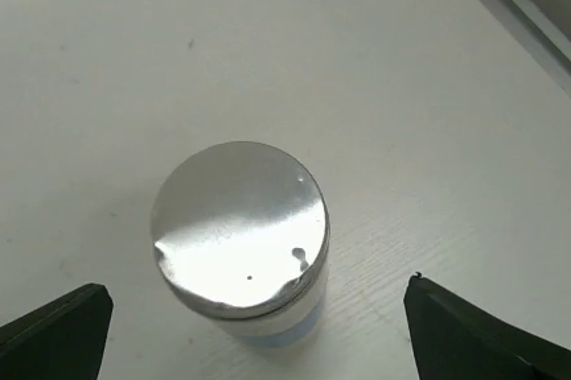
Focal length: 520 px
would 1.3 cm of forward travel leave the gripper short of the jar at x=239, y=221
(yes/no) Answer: yes
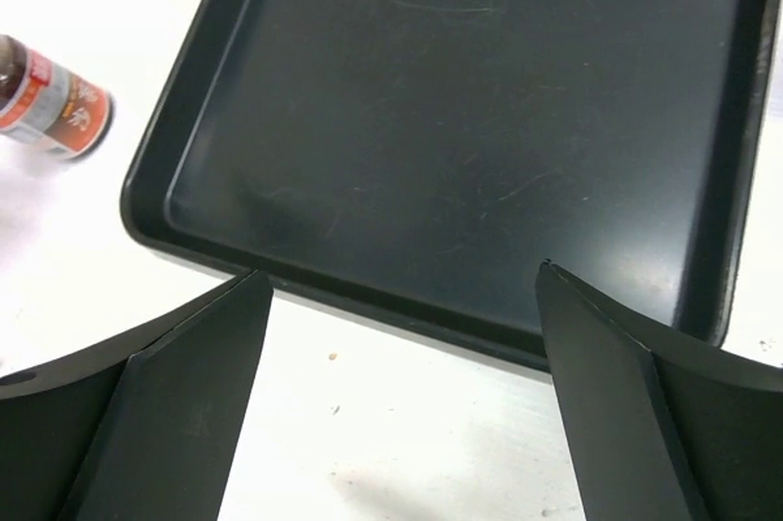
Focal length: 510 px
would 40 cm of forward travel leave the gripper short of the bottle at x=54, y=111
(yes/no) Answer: no
